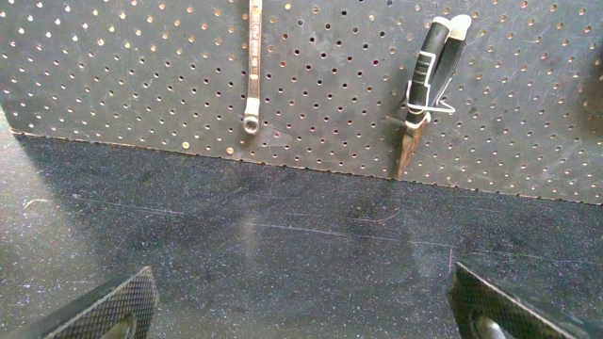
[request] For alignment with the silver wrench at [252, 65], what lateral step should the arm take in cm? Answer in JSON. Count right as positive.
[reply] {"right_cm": -6}
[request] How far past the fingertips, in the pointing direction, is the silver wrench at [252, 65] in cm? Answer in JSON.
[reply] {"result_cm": 23}
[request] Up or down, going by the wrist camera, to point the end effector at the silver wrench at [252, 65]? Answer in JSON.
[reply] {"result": "up"}
